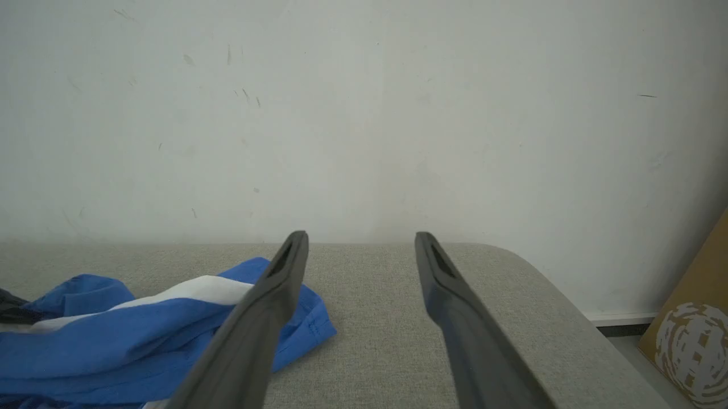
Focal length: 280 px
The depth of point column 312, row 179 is 50.4 cm.
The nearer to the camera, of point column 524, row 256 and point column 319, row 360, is point column 319, row 360.
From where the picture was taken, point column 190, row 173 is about 49.1 cm away.
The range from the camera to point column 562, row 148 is 48.2 cm.
